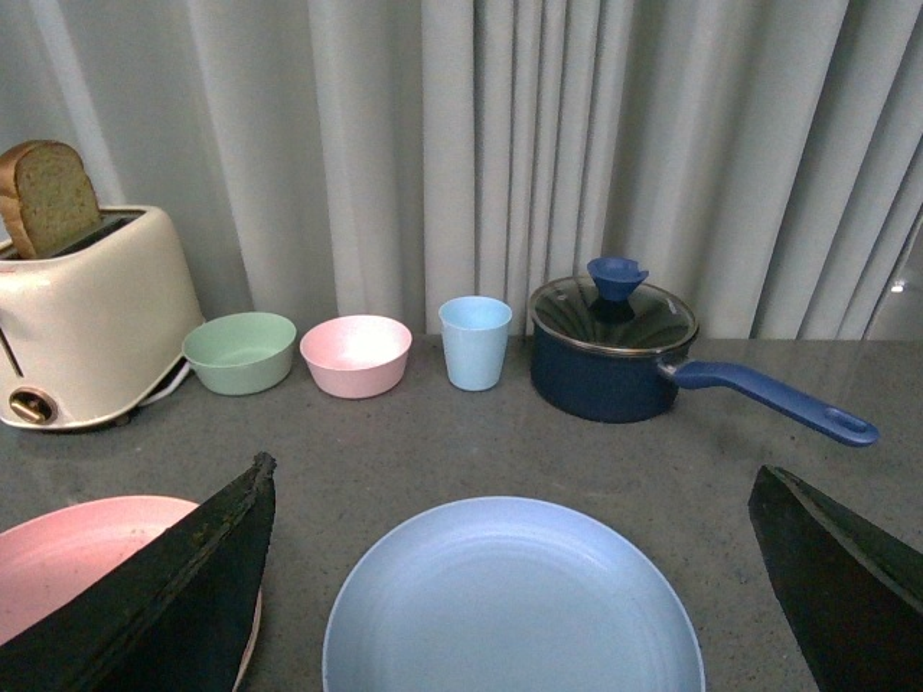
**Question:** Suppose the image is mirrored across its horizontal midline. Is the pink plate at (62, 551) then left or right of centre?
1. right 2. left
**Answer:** 2. left

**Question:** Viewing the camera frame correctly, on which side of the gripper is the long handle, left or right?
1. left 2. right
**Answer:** 2. right

